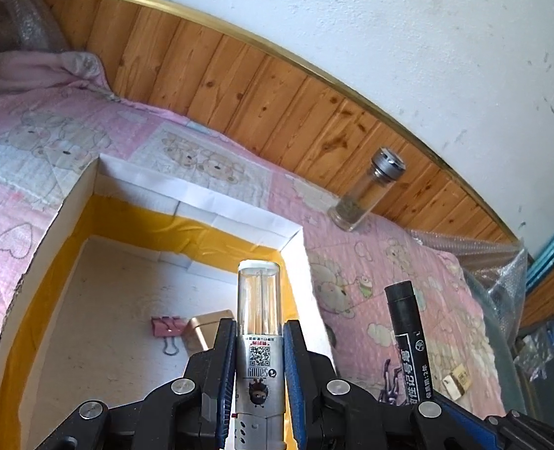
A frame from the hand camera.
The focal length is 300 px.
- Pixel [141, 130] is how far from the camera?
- 19.9 inches.
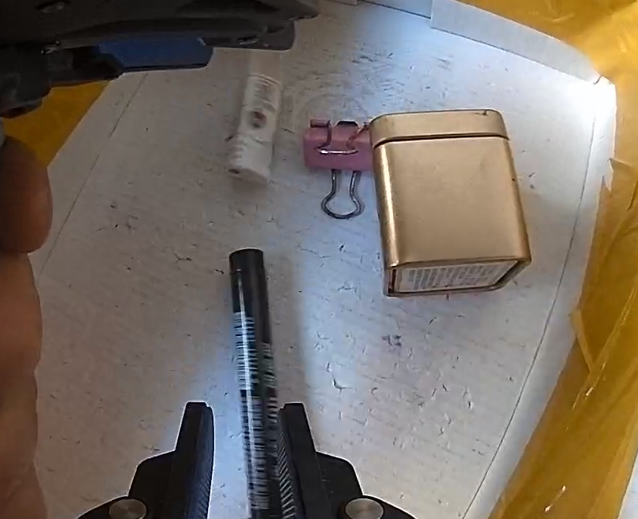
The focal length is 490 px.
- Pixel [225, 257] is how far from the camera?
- 7.7 inches.
